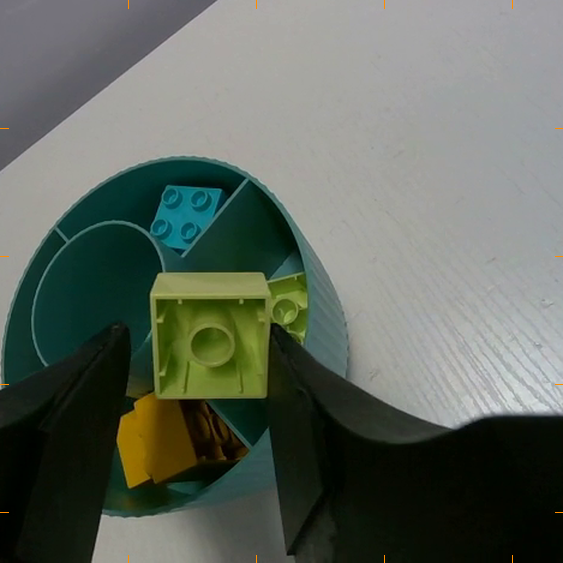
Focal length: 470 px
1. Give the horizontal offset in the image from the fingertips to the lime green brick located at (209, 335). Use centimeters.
0.5 cm to the right
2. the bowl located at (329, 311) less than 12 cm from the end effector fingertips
yep
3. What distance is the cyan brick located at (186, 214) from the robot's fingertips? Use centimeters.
8.3 cm
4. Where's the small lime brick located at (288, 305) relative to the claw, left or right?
right
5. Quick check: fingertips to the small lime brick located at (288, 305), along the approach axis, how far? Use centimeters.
4.4 cm
